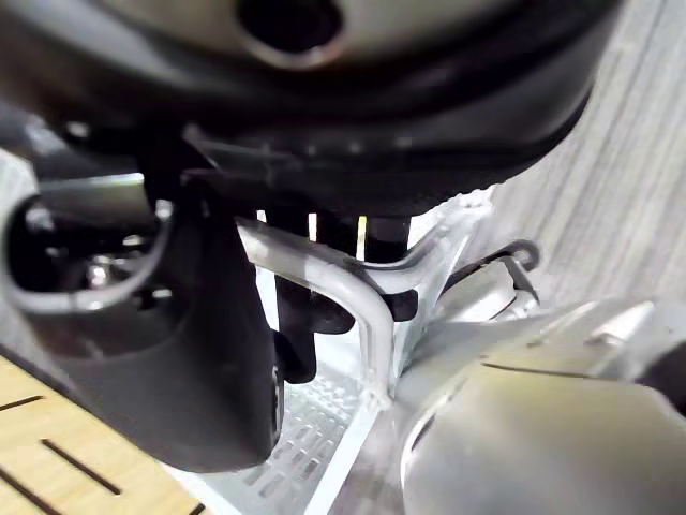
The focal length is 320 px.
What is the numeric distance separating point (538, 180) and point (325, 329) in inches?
25.09

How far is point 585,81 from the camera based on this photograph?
0.172 ft

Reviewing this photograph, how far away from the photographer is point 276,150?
0.163ft

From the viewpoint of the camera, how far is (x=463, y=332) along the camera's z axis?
192mm

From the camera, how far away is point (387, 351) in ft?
0.293

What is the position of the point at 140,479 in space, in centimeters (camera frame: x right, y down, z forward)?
(-34.8, 36.3, 53.3)

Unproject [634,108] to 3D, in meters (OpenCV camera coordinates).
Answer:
(0.502, -0.269, 0.562)

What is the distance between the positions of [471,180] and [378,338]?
1.81 inches

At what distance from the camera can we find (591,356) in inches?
2.89

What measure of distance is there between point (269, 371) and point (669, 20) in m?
0.877

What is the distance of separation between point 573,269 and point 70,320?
0.702 meters

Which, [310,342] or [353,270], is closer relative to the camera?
[353,270]

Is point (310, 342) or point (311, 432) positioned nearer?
point (310, 342)

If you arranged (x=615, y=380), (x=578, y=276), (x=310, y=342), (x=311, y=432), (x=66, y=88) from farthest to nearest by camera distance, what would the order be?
1. (x=578, y=276)
2. (x=311, y=432)
3. (x=310, y=342)
4. (x=615, y=380)
5. (x=66, y=88)

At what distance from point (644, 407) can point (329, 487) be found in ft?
0.845

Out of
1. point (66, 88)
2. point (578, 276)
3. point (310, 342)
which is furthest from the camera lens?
point (578, 276)

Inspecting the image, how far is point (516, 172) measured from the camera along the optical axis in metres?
0.065

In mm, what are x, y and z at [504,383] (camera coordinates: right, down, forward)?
(38, 30, 79)

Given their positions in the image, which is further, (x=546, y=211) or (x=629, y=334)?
(x=546, y=211)

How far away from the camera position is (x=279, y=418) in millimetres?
84

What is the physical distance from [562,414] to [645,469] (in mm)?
27

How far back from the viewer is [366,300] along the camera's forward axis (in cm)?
8.0

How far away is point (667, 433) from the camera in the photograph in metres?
0.072
